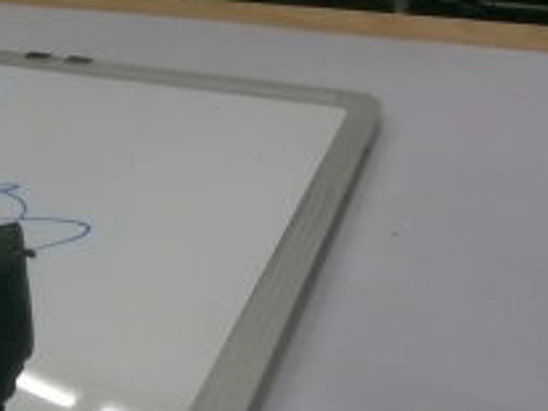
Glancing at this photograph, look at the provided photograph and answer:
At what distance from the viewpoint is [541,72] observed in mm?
348

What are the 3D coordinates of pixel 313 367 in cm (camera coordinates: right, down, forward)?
(1.3, 5.3, 18.8)

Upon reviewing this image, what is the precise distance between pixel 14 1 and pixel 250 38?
0.300m

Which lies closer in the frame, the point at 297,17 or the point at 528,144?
the point at 528,144

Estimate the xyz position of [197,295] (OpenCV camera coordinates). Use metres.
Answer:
(-0.028, 0.033, 0.211)

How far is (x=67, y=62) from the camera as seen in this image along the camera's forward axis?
37.4 centimetres

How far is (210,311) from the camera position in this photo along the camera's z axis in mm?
205

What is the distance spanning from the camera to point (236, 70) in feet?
1.219

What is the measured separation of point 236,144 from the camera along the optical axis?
0.948ft

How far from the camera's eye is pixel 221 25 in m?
0.435

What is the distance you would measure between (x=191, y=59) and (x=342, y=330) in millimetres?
248

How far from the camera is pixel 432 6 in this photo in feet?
6.182

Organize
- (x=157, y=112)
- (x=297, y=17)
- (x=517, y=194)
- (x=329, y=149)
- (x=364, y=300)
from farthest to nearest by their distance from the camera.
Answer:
(x=297, y=17) > (x=157, y=112) > (x=329, y=149) > (x=517, y=194) > (x=364, y=300)

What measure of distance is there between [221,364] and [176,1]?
0.446 meters

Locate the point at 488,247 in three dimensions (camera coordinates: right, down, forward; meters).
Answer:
(0.085, 0.017, 0.232)

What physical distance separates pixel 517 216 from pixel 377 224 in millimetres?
59

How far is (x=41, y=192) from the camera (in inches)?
10.44

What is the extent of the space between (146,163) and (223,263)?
3.28 inches

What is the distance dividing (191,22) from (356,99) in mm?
189

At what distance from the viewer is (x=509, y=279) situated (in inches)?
8.56

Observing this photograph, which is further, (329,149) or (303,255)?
(329,149)

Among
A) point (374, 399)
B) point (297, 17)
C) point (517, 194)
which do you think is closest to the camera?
point (374, 399)
